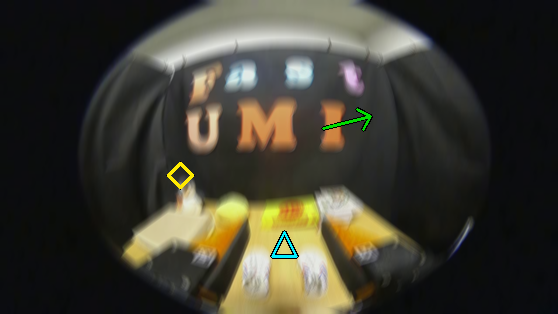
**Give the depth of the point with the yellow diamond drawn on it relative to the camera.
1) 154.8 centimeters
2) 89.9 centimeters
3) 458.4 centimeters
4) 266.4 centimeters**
2) 89.9 centimeters

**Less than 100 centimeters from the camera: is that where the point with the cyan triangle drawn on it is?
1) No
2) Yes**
2) Yes

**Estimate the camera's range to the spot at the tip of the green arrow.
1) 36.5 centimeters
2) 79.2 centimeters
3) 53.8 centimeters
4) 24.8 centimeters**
2) 79.2 centimeters

